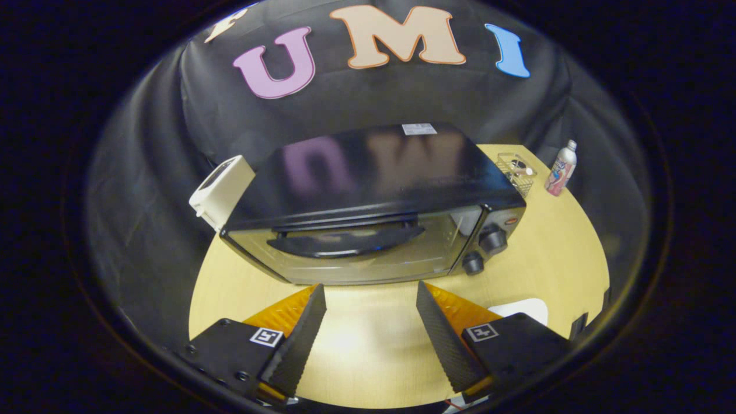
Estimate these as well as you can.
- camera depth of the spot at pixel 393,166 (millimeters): 200
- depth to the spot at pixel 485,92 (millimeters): 418
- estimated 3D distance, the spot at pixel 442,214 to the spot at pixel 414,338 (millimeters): 231
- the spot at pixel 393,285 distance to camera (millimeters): 290
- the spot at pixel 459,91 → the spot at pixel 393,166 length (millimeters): 504
